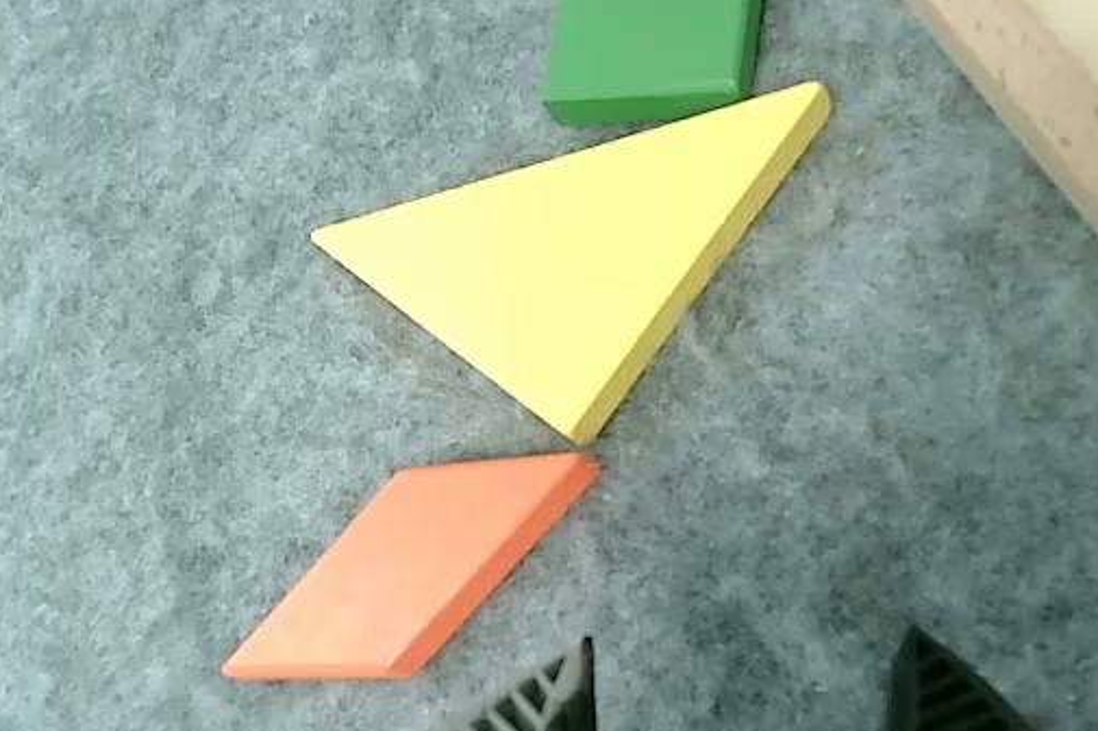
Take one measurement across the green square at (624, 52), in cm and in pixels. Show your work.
True size ~ 3.6 cm
Opposite edges: (553, 52), (755, 52)
Size in pixels = 755 - 553 = 202 px
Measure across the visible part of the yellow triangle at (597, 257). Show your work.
True size ~ 4.0 cm
Opposite edges: (567, 157), (634, 380)
Size in pixels = sqrt((634 - 567)**2 + (380 - 157)**2) = 233 px
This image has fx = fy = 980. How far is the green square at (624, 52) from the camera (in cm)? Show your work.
Depth = focal length * true size / size in pixels = 980 * 3.6 / 202 = 17.5 cm
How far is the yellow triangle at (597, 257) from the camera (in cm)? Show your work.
Depth = focal length * true size / size in pixels = 980 * 4.0 / 233 = 16.8 cm
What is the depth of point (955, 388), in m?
0.148
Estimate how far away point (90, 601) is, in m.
0.195
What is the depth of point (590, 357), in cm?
15.8
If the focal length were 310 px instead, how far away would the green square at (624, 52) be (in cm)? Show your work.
Depth = focal length * true size / size in pixels = 310 * 3.6 / 202 = 5.5 cm
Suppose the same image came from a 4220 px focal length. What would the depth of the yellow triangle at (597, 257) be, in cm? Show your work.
Depth = focal length * true size / size in pixels = 4220 * 4.0 / 233 = 72.4 cm
